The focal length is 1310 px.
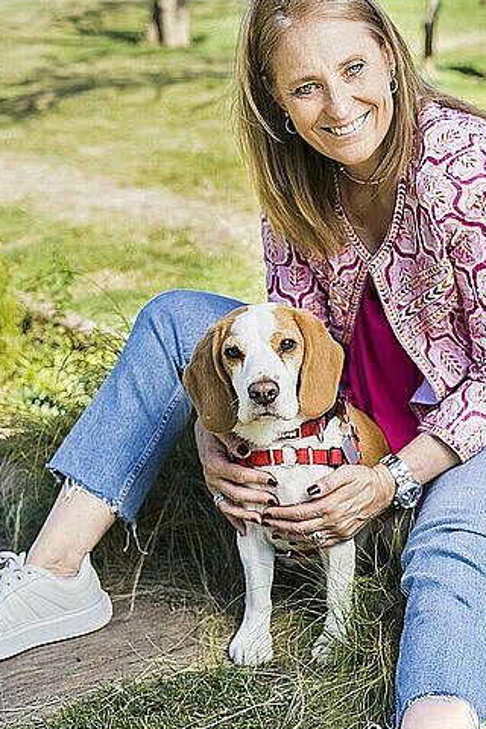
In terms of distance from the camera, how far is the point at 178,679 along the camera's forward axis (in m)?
2.71

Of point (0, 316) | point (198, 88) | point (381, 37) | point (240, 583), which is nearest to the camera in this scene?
point (381, 37)

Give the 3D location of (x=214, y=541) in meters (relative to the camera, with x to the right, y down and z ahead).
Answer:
(-0.07, 0.42, 3.14)

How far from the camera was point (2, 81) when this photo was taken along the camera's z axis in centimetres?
848

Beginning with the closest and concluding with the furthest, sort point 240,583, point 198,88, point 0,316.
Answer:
1. point 240,583
2. point 0,316
3. point 198,88

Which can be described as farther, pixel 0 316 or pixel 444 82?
pixel 444 82

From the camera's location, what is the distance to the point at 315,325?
8.22 feet

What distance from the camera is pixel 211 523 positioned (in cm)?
316

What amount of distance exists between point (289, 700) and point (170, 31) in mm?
5679

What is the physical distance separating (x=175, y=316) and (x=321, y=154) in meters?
0.48

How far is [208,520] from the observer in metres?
3.17

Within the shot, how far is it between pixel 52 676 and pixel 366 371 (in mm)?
924

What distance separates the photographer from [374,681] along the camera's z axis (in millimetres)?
2404

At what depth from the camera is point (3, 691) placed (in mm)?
2735

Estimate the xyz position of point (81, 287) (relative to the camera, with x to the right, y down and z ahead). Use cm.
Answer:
(-70, -33, 563)

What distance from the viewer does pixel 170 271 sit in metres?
6.17

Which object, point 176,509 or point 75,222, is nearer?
point 176,509

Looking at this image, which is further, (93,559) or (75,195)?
(75,195)

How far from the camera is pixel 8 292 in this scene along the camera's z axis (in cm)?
453

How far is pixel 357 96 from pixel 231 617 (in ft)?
3.87

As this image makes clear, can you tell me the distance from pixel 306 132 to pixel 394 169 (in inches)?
7.4

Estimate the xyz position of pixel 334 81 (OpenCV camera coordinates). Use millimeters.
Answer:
(173, -533, 2468)

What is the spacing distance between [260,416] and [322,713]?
22.6 inches
